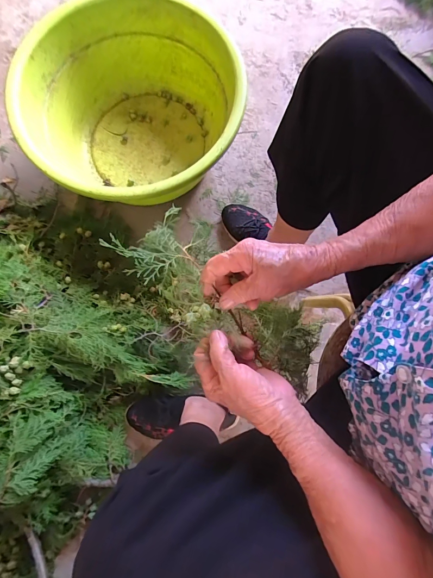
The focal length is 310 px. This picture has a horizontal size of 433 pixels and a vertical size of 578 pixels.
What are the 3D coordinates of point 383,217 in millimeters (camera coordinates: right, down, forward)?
(166, -71, 308)

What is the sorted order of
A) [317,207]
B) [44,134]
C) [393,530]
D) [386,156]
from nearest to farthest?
[393,530], [386,156], [317,207], [44,134]

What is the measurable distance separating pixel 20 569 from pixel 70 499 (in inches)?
5.88

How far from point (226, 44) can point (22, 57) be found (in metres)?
0.396

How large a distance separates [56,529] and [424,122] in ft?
2.908

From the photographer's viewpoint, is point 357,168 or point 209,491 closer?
point 209,491

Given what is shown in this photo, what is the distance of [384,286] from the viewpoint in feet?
1.113

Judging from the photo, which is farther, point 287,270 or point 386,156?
point 386,156

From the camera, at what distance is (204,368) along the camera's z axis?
0.340 meters

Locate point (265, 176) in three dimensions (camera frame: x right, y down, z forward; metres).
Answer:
(0.122, -0.281, 0.778)

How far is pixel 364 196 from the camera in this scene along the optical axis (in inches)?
18.60

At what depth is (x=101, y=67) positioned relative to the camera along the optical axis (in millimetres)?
750

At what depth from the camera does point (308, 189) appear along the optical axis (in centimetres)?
49.4

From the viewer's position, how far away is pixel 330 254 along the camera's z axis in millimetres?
305

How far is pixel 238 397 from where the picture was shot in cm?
30.0

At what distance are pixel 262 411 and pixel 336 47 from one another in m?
0.386

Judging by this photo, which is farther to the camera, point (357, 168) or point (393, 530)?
point (357, 168)

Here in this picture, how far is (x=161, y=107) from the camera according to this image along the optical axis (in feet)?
2.597

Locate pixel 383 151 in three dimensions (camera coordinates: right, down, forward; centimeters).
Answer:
(22.2, -18.2, 41.1)

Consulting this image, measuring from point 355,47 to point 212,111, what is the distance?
482mm

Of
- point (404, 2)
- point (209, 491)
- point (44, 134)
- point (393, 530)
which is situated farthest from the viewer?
point (404, 2)

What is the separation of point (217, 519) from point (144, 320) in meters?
0.480

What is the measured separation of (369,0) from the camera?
0.845m
